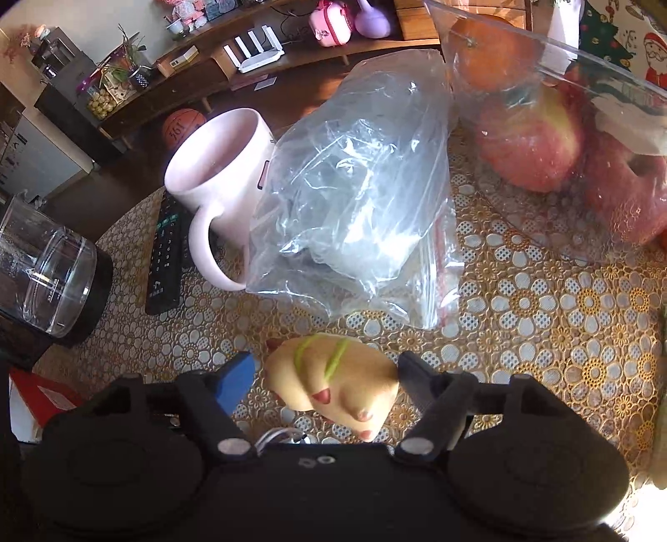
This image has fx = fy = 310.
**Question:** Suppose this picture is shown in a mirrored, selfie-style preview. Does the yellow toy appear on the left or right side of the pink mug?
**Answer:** Left

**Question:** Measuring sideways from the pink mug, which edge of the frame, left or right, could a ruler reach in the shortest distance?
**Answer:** Left

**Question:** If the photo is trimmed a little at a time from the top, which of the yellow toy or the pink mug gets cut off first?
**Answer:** The pink mug

